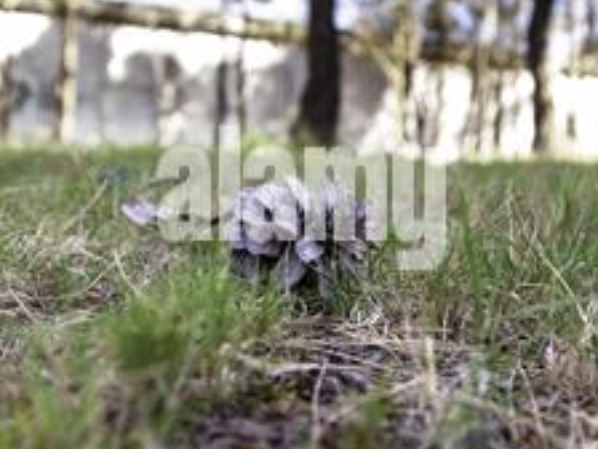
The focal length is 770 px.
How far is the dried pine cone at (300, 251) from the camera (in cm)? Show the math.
Edges: (229, 242), (369, 243)
True size ≈ 17.3 cm
Size in pixels = sqrt((369 - 229)^2 + (243 - 242)^2) = 140 px
Depth = focal length * true size / size in pixels = 770 * 17.3 / 140 = 95.2 cm
